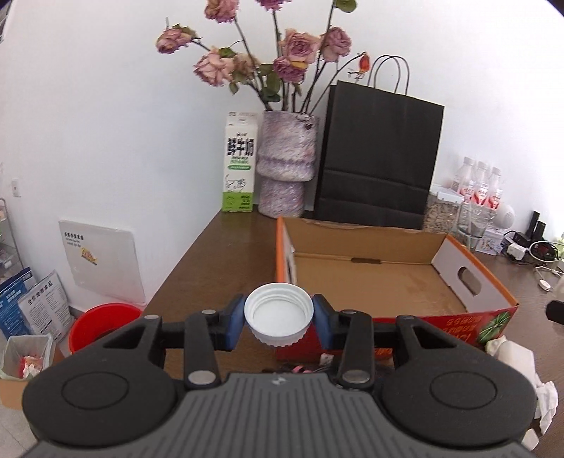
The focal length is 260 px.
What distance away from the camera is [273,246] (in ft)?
1.589

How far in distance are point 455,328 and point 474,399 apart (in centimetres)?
25.9

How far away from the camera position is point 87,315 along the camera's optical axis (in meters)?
0.780

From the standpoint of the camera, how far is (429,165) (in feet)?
1.665

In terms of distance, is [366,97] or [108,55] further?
[108,55]

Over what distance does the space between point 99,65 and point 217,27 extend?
1.369 ft

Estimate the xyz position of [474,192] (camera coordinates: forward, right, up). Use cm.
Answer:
(58.1, 54.3, 12.1)

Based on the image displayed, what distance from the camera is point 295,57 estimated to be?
0.375 metres

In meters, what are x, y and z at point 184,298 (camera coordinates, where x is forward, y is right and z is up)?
(0.327, -0.127, -0.083)

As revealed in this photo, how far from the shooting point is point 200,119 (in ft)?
2.057

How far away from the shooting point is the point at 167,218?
75.8 centimetres

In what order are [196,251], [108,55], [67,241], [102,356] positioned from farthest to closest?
[67,241], [108,55], [196,251], [102,356]

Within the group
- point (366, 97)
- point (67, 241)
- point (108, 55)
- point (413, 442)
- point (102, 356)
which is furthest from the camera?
point (67, 241)

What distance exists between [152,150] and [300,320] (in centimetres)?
72.2

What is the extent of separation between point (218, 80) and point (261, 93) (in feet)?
0.370

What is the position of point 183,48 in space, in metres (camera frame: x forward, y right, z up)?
(0.543, -0.261, 0.507)

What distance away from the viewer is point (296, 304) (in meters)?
0.139

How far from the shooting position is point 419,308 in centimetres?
34.3

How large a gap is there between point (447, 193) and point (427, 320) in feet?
1.451

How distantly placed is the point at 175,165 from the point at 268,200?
304mm

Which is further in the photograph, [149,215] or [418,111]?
[149,215]

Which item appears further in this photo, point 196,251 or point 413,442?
point 196,251

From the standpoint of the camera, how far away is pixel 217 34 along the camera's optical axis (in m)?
0.524
